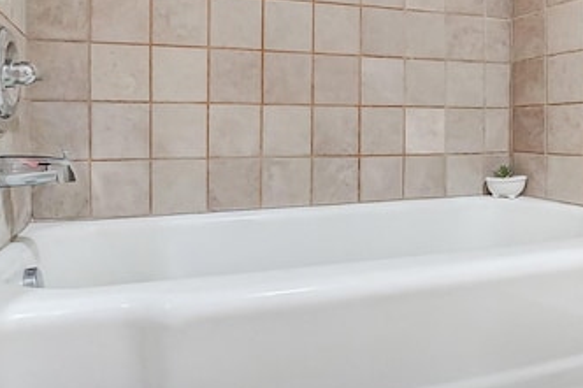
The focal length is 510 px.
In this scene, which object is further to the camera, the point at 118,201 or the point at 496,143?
the point at 496,143

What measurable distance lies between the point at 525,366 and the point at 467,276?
24 cm

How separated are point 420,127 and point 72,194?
115 cm

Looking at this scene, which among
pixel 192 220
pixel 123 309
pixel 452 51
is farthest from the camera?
pixel 452 51

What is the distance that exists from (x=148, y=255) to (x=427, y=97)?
107 cm

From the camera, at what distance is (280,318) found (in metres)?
0.85

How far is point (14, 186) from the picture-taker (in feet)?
3.96

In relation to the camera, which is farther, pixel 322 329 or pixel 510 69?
pixel 510 69

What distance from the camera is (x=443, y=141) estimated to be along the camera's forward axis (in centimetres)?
181

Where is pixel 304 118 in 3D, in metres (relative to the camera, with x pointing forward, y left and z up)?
(1.65, -0.05, 0.25)

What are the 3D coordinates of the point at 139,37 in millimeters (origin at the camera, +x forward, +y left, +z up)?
(1477, 446, 465)

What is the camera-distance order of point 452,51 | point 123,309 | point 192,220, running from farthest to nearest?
1. point 452,51
2. point 192,220
3. point 123,309

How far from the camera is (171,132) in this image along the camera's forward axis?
154cm

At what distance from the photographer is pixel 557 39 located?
1.65 metres

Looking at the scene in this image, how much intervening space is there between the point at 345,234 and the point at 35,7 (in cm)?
113

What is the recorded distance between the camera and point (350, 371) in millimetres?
899

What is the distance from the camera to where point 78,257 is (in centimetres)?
140

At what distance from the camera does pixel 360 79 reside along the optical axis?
1.69m

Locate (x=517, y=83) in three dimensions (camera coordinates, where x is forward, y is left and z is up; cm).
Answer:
(185, -86, 42)

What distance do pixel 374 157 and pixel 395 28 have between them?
46 centimetres

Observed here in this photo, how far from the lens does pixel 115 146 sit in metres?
1.51

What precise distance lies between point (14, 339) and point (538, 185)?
5.45 feet
